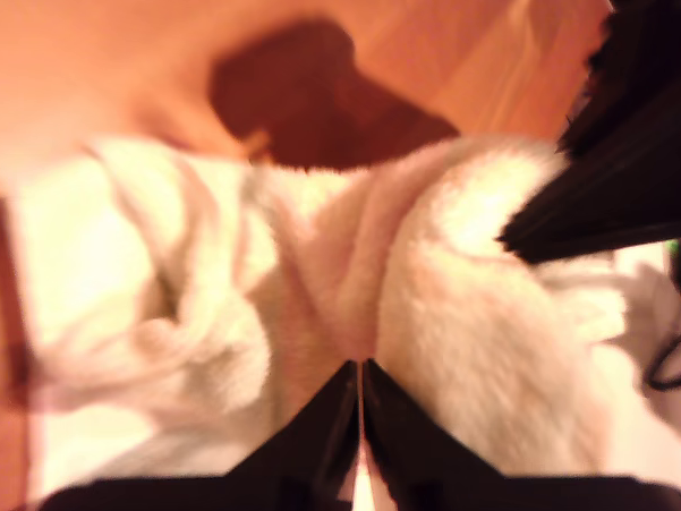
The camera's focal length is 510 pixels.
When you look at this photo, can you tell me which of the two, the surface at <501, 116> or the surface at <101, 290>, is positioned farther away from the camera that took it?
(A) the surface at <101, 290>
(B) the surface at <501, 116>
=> (B) the surface at <501, 116>
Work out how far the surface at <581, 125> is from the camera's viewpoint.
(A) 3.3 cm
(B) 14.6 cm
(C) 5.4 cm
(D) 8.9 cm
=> (B) 14.6 cm
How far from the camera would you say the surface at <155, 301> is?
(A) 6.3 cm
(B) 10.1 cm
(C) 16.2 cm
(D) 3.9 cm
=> (C) 16.2 cm
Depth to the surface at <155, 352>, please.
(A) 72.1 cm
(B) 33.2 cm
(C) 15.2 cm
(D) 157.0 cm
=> (C) 15.2 cm
